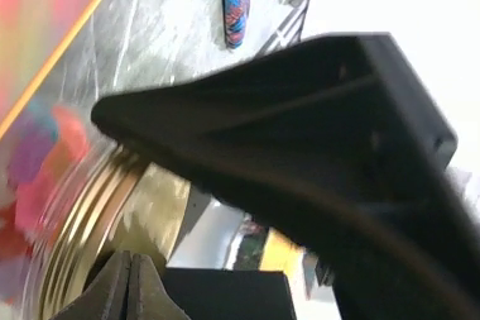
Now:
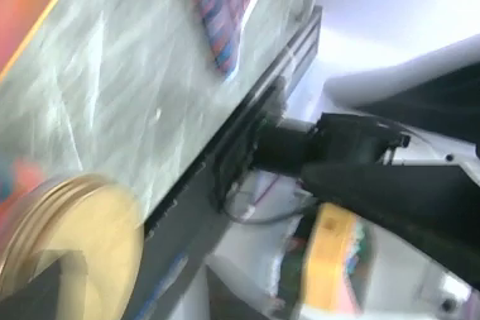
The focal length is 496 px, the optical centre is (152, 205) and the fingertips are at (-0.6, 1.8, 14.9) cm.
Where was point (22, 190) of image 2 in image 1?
[65, 142]
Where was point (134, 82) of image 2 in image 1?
[158, 40]
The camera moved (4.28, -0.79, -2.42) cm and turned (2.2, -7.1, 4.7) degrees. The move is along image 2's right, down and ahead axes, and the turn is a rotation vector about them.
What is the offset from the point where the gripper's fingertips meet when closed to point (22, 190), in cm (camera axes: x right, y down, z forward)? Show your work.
Same point in image 1: (65, 142)
Lens distortion: small
Without the rotation = (65, 142) rotated by (-2.2, 7.1, -4.7) degrees = (123, 167)
Disparity in x = 123 - 22 = 101 px
Pixels from centre = 123 - 152 = -29 px
Depth = (focal length · move right - pixels from centre · move ahead) / disparity = (496 · 4.28 - (-29) · (-2.42)) / 101 = (2122.88 - 70.18) / 101 = 2052.7 / 101 = 20.3 cm
Right of the camera = (x - centre x) · depth / focal length = (22 - 152) · 20.3 / 496 = -5.3 cm
Down from the camera = (y - centre y) · depth / focal length = (190 - 205) · 20.3 / 496 = -0.6 cm
Offset = (right, down, depth) - fingertips = (-5.3, -0.6, 20.3) - (-0.6, 1.8, 14.9) = (-4.7, -2.4, 5.4) cm
Would closing now pinch that exact spot? no
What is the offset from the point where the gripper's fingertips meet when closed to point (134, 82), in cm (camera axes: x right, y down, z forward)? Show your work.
Same point in image 1: (158, 40)
Lens distortion: small
Without the rotation = (158, 40) rotated by (-2.2, 7.1, -4.7) degrees = (207, 57)
Disparity in x = 207 - 134 = 73 px
Pixels from centre = 207 - 152 = 55 px
Depth = (focal length · move right - pixels from centre · move ahead) / disparity = (496 · 4.28 - 55 · (-2.42)) / 73 = (2122.88 - (-133.1)) / 73 = 2255.98 / 73 = 30.9 cm
Right of the camera = (x - centre x) · depth / focal length = (134 - 152) · 30.9 / 496 = -1.1 cm
Down from the camera = (y - centre y) · depth / focal length = (82 - 205) · 30.9 / 496 = -7.7 cm
Offset = (right, down, depth) - fingertips = (-1.1, -7.7, 30.9) - (-0.6, 1.8, 14.9) = (-0.5, -9.5, 16.0) cm
Would closing now pinch that exact spot? no
